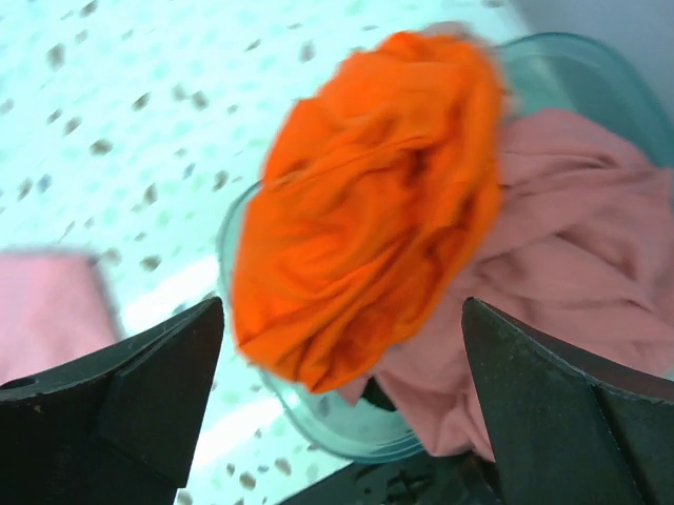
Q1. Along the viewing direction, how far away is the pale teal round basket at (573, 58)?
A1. Roughly 317 millimeters.

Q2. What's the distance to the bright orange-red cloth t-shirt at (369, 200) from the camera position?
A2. Approximately 218 millimeters.

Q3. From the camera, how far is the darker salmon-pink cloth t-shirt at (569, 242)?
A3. Around 251 millimeters.

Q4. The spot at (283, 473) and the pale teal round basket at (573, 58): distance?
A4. Estimated: 454 millimeters.

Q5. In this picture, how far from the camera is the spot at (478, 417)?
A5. 291 millimeters, roughly.

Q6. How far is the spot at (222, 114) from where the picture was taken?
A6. Depth: 404 millimeters.

